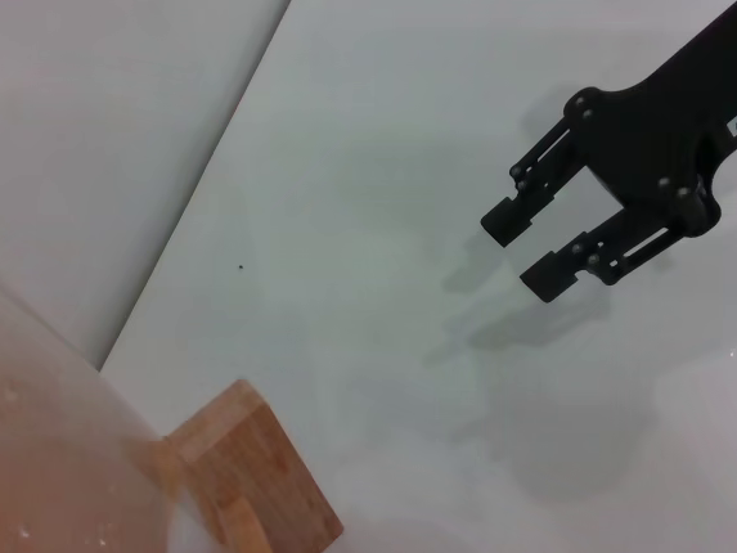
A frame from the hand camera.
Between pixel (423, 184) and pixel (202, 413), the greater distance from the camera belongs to pixel (423, 184).
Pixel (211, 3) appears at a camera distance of 52.5 cm.
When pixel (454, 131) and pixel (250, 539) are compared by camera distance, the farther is pixel (454, 131).
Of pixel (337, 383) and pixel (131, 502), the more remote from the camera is pixel (337, 383).
